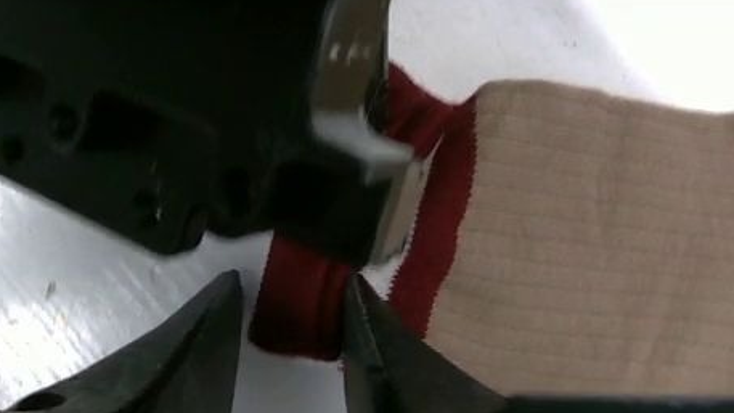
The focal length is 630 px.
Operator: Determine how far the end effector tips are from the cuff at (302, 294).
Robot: About 6 millimeters.
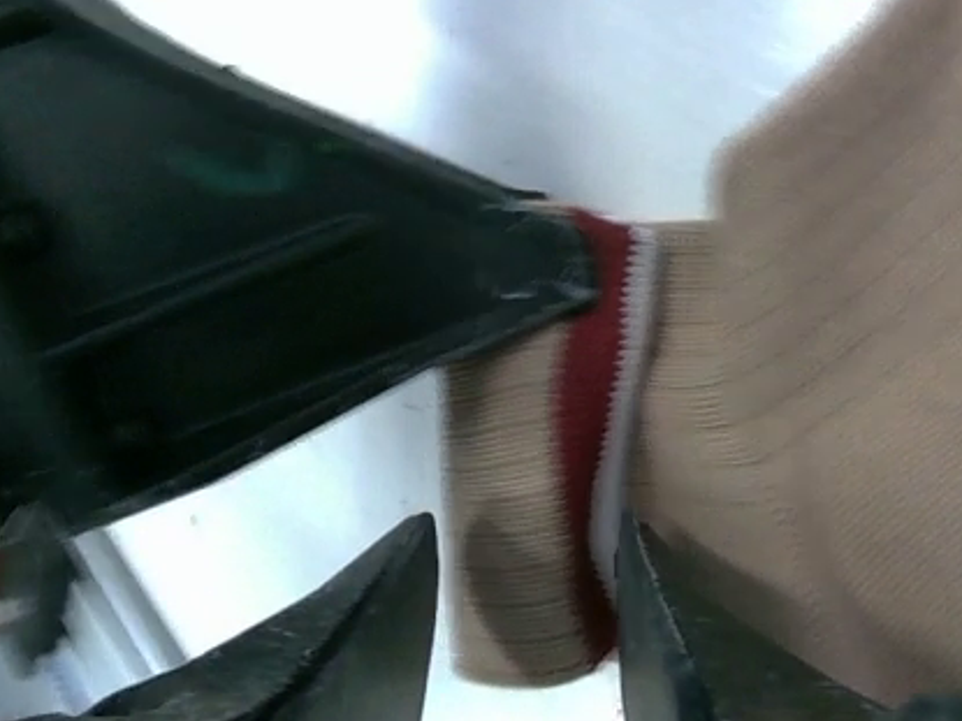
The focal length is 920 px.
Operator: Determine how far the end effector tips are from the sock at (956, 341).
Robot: About 72 millimeters.
